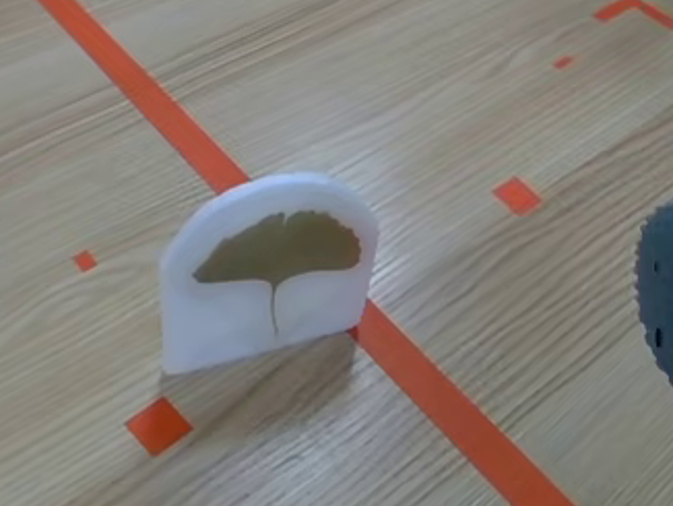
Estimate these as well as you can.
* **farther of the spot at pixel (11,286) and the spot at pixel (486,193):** the spot at pixel (486,193)
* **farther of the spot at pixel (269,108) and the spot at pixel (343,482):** the spot at pixel (269,108)
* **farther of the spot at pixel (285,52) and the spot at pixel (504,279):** the spot at pixel (285,52)
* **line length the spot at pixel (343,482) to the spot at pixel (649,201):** 0.23 m
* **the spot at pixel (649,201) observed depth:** 0.43 m
